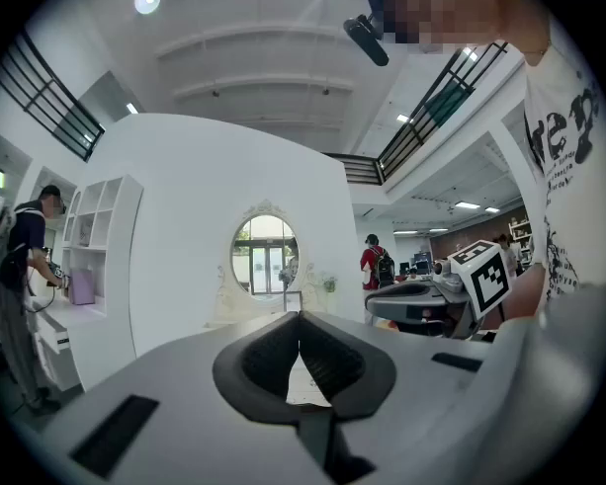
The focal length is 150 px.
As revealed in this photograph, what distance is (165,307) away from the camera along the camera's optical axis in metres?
0.83

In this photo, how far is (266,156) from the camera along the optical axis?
3.885ft

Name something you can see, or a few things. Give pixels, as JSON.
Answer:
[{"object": "oval mirror", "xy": [266, 253]}]

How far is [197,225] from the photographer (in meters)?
0.98

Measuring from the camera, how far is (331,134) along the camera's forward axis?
400.6cm

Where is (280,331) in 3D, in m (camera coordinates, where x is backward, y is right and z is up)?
(-0.085, -0.014, -0.056)

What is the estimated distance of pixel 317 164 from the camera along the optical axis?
4.104 feet

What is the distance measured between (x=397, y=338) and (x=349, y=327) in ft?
0.09

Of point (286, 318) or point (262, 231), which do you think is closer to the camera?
point (286, 318)

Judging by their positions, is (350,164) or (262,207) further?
(350,164)

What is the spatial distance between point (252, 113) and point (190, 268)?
15.196 ft

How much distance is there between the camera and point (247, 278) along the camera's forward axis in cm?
97.8

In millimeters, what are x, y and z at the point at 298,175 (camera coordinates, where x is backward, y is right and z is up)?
(-1182, -39, 563)

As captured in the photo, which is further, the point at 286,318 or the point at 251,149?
the point at 251,149

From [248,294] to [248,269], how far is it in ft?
0.58

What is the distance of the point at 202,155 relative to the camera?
3.642ft

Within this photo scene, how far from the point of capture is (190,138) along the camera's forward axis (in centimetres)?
113.8

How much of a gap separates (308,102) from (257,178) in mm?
3862
